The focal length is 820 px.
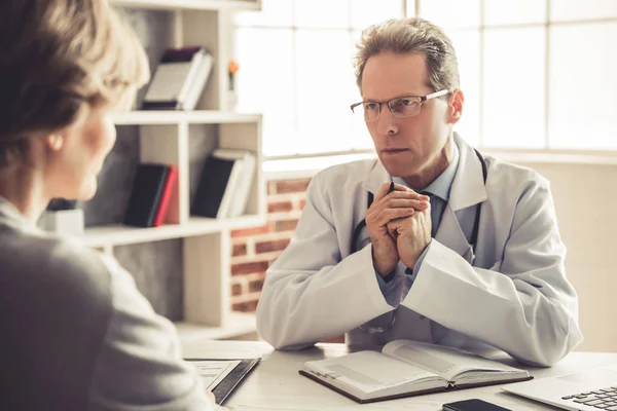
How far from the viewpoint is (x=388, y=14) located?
13.2 ft

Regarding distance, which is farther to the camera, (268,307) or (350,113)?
(350,113)

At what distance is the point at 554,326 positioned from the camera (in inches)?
67.9

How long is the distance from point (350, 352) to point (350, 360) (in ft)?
0.44

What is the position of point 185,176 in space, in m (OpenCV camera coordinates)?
(-0.44, -0.10, 2.95)

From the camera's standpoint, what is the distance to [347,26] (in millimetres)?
3896

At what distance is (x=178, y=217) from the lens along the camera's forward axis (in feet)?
9.71

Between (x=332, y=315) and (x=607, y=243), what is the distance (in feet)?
6.02

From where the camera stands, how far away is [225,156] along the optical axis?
3.19 m

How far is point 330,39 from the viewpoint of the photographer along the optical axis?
383cm

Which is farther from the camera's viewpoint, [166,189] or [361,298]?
[166,189]

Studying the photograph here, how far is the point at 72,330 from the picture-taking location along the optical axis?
79 centimetres

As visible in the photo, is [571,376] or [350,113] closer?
[571,376]

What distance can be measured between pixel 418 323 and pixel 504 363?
25 centimetres

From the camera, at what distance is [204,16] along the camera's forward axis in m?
3.04

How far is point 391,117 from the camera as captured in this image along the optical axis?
1.93 m

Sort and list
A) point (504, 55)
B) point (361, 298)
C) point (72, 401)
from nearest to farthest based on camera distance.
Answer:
point (72, 401) < point (361, 298) < point (504, 55)

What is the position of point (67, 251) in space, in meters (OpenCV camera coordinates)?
(-0.24, 0.04, 0.80)

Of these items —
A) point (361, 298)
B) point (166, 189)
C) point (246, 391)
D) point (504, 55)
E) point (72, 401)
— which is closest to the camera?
point (72, 401)

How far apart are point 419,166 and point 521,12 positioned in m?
1.95

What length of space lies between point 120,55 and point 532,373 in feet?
3.61

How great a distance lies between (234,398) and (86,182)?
2.13ft

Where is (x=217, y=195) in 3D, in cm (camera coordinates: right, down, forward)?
(-34, -4, 309)
